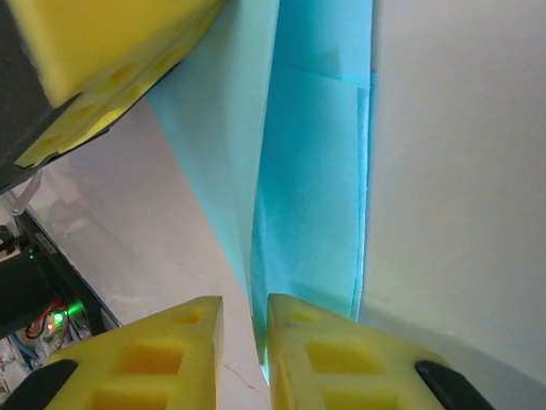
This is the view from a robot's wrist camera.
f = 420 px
Find the left/right offset of the light-blue paper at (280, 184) relative to the tips of the gripper. (Unit: mm) Use a full sentence.
Lining my fingers up with the light-blue paper takes a sideways move of 8 millimetres to the right.
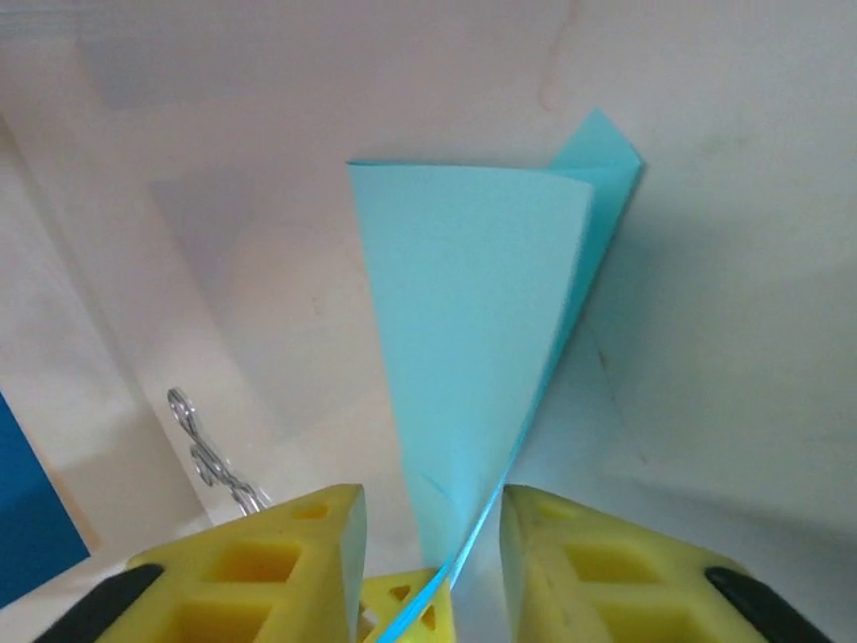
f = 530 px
Find the left/right offset of the blue paper at (484, 255) relative to the tips of the gripper. (Unit: mm) Use a full sentence.
Lining my fingers up with the blue paper at (484, 255) takes a sideways move of 11 millimetres to the right.
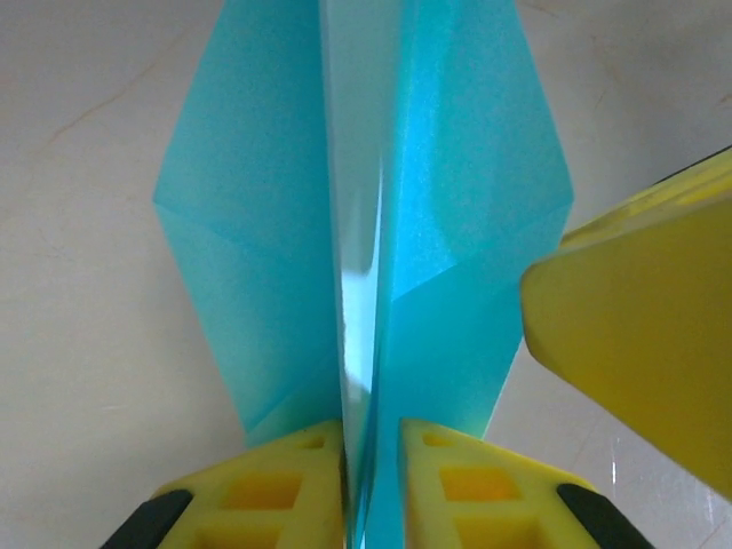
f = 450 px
Find the left/right offset of the light-blue paper at (392, 120) relative to the tips of the gripper. (Unit: mm) Use a full sentence.
Lining my fingers up with the light-blue paper at (392, 120) takes a sideways move of 4 millimetres to the right.
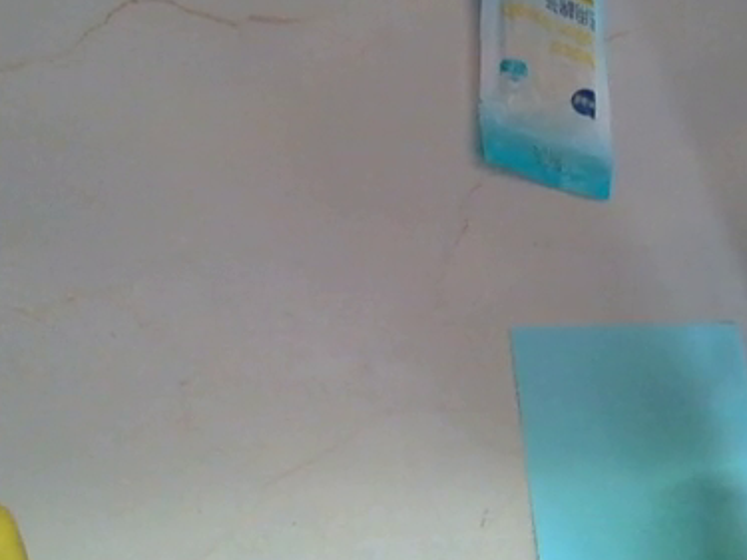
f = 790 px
Find the left/right offset of the plain light-blue paper sheet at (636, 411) relative to the tips of the gripper. (Unit: mm) Use a full sentence.
Lining my fingers up with the plain light-blue paper sheet takes a sideways move of 112 millimetres to the right.
